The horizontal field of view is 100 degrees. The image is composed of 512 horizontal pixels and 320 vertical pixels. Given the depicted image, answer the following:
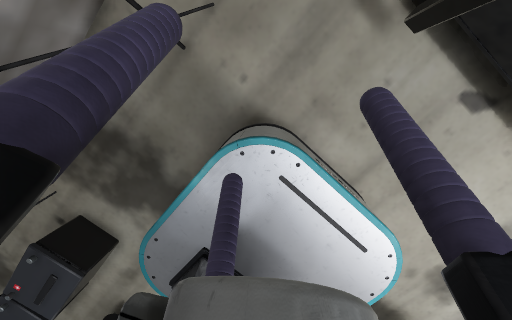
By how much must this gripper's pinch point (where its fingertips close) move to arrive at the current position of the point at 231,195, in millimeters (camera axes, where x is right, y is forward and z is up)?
(-20, 21, -57)

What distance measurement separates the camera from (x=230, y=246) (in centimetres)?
13.4

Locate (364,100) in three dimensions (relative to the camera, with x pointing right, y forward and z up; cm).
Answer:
(5.9, 11.7, 3.2)

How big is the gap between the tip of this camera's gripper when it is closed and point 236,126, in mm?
526

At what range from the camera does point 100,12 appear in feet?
1.933

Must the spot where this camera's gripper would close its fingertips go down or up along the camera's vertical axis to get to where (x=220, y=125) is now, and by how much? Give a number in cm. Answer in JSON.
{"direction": "up", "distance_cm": 7.5}

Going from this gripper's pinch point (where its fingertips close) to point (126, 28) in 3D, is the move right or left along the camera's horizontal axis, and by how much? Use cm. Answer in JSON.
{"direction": "left", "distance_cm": 4.2}

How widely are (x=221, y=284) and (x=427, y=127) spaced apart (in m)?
0.774

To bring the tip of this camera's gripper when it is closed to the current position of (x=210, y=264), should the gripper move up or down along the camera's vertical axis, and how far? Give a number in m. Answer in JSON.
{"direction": "down", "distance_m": 0.092}

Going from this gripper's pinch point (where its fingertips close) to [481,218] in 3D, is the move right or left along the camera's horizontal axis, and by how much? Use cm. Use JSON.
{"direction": "right", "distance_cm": 6.2}

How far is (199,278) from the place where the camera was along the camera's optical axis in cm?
4.1

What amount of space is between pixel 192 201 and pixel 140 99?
1.320ft

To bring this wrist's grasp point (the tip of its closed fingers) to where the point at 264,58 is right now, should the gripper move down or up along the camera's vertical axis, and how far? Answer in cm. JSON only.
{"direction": "up", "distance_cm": 25.0}

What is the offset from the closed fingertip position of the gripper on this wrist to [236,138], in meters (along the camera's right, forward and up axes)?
(-0.044, 0.319, 0.015)

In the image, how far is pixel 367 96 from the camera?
116 millimetres

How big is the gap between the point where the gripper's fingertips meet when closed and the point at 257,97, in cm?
51.2

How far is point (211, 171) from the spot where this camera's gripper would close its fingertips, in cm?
30.5

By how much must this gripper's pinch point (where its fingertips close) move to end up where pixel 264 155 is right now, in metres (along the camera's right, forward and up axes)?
(0.014, 0.270, -0.022)

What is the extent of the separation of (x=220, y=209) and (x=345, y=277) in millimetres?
454

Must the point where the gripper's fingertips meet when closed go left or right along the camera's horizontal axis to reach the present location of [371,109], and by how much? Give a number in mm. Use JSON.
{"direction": "right", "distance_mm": 57}
